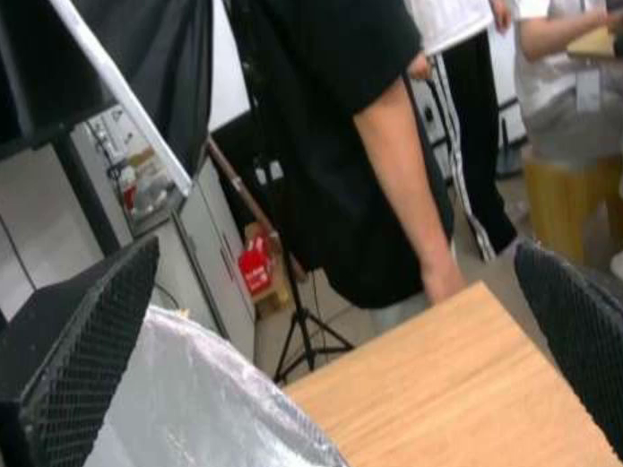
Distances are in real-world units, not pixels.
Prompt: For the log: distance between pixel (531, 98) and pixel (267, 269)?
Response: 146.6 cm

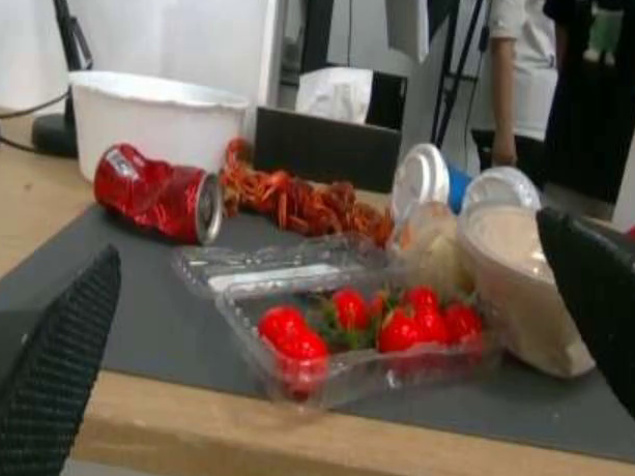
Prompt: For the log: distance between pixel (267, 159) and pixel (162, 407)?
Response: 53.0 cm

